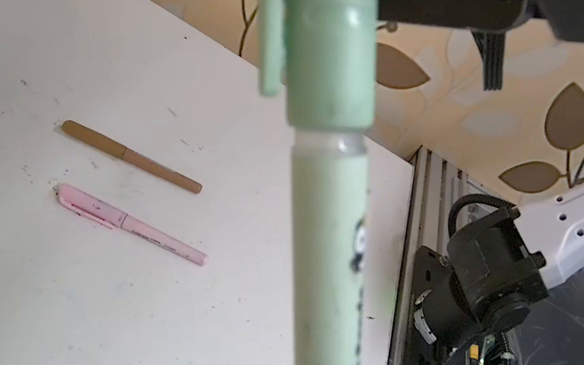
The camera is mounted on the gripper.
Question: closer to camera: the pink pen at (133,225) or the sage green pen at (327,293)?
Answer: The sage green pen.

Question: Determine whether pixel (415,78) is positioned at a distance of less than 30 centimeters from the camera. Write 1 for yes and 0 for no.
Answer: 0

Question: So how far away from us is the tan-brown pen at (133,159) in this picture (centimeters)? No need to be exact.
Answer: 46 centimeters.

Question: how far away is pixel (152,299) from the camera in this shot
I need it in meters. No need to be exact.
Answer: 0.39 meters.

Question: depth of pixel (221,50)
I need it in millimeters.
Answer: 656 millimeters.

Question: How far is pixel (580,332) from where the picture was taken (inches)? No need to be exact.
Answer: 23 inches.

